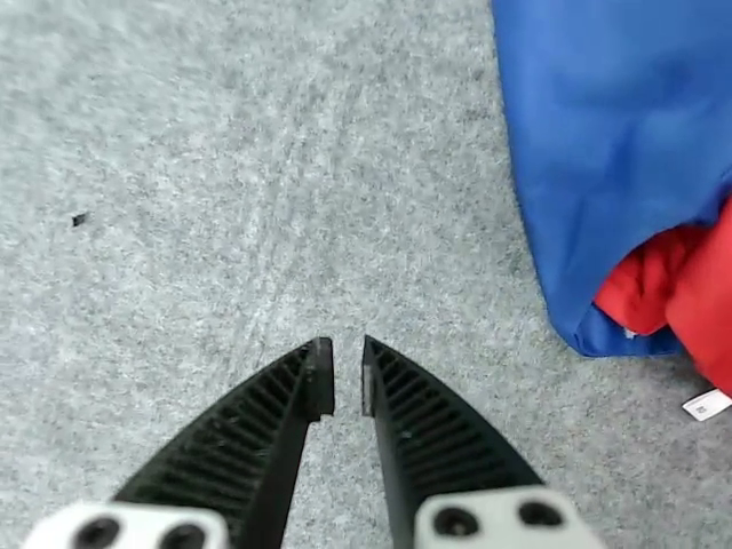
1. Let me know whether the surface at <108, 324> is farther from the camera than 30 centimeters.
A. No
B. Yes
A
